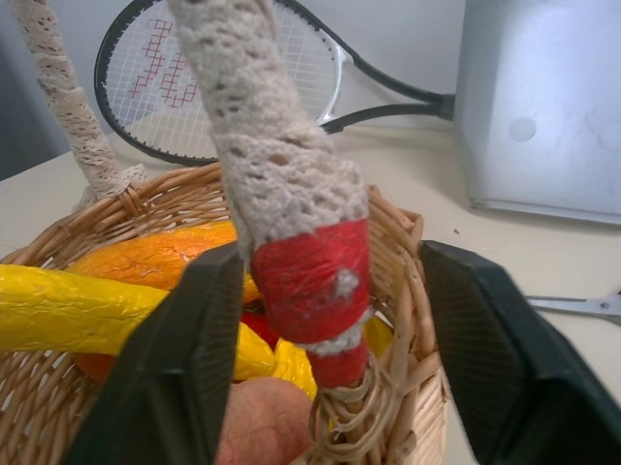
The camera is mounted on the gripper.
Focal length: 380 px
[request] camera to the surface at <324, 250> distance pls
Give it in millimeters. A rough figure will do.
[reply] The surface at <324, 250> sits 77 millimeters from the camera.
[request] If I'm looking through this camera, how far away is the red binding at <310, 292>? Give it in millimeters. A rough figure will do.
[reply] From the lens, the red binding at <310, 292> is about 78 millimeters away.
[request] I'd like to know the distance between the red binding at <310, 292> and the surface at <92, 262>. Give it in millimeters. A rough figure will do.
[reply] Measured point to point, the red binding at <310, 292> and the surface at <92, 262> are 147 millimeters apart.
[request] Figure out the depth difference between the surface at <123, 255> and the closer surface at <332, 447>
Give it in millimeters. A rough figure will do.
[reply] From the camera, the surface at <123, 255> is more distant than the surface at <332, 447> by 83 millimeters.
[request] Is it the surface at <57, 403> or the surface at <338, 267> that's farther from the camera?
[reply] Looking at the surface at <57, 403> and the surface at <338, 267>, the one further back is the surface at <57, 403>.
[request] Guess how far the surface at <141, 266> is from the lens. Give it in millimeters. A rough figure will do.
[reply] The surface at <141, 266> has a depth from the camera of 181 millimeters.
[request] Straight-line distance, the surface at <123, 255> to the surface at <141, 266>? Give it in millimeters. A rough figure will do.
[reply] The distance of the surface at <123, 255> from the surface at <141, 266> is about 12 millimeters.
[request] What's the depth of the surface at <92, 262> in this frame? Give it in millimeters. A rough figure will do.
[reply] Looking through the camera, the surface at <92, 262> is about 183 millimeters away.
